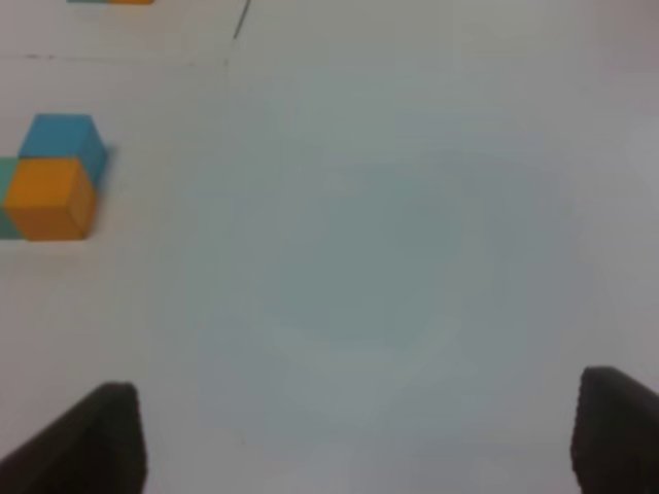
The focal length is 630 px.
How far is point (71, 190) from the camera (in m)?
0.425
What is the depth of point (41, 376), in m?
0.385
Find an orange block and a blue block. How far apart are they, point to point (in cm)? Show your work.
Orange block: at (48, 205), depth ≈ 41.4 cm
Blue block: at (56, 136), depth ≈ 44.9 cm
Offset across the image ≈ 5.2 cm
Depth offset = 44.9 - 41.4 = 3.5 cm
Total distance = √(offset across the image² + depth offset²) = √(5.2² + 3.5²) = 6.3 cm
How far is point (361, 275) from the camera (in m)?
0.426
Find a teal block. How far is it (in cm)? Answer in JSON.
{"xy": [7, 164], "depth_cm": 43.2}
